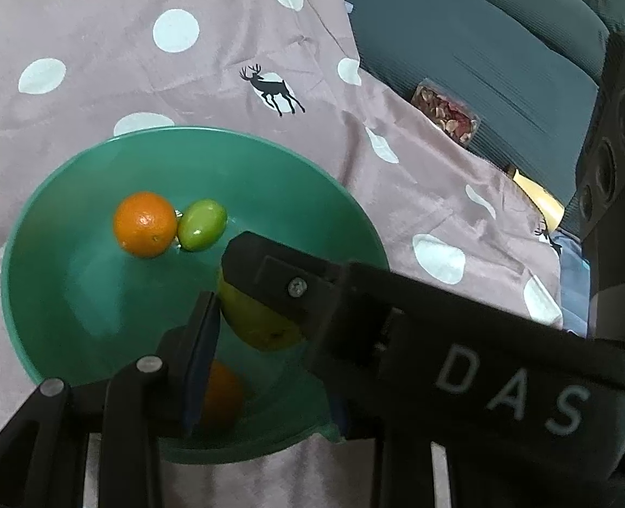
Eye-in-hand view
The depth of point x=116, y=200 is 0.20 m.
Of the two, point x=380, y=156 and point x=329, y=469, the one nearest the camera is point x=329, y=469.
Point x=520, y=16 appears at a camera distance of 0.49 m.
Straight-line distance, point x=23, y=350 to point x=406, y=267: 0.30 m.
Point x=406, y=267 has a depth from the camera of 0.31 m.
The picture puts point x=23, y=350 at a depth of 0.09 m.
